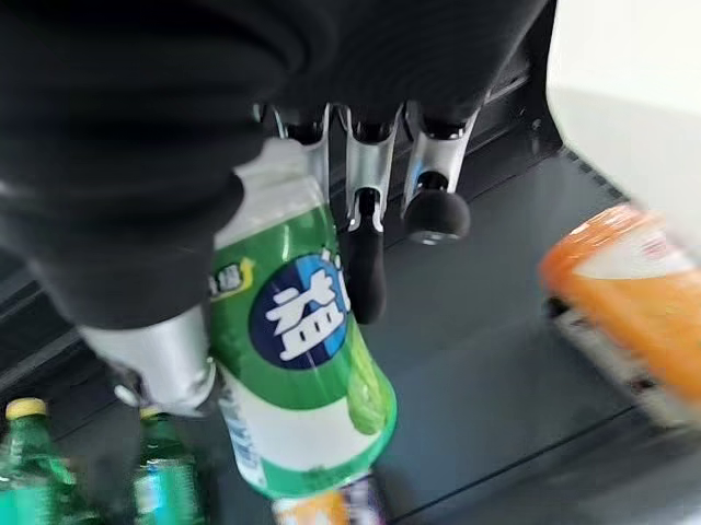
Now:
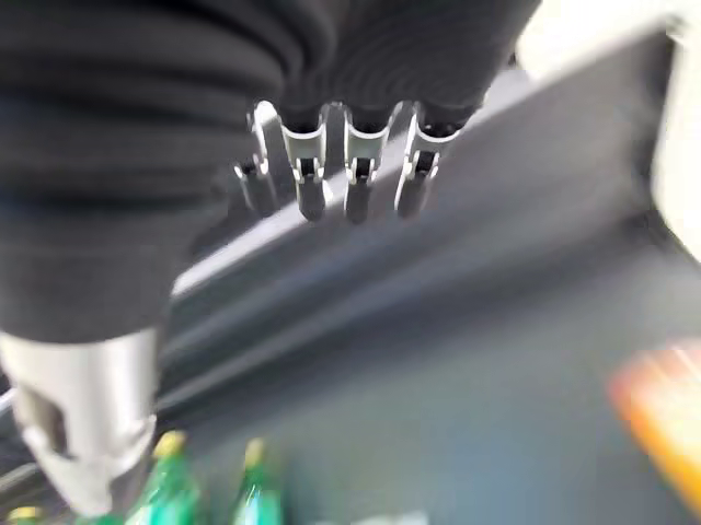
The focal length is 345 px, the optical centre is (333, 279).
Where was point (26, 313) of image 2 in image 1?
on the gripper
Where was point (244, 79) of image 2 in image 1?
on the gripper
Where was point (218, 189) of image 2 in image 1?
on the gripper
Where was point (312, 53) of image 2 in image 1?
on the gripper
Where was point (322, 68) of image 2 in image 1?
on the gripper
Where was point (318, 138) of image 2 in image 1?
on the gripper
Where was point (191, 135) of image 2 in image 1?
on the gripper
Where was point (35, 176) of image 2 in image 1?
on the gripper
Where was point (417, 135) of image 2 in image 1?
on the gripper
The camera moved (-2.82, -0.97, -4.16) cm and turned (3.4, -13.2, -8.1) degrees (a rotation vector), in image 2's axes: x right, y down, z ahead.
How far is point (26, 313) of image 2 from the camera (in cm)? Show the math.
In image 1: it moves with the camera, so can't triangulate
Depth ≈ 6.1 cm
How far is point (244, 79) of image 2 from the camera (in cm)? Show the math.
In image 1: it moves with the camera, so can't triangulate
Depth ≈ 5.5 cm
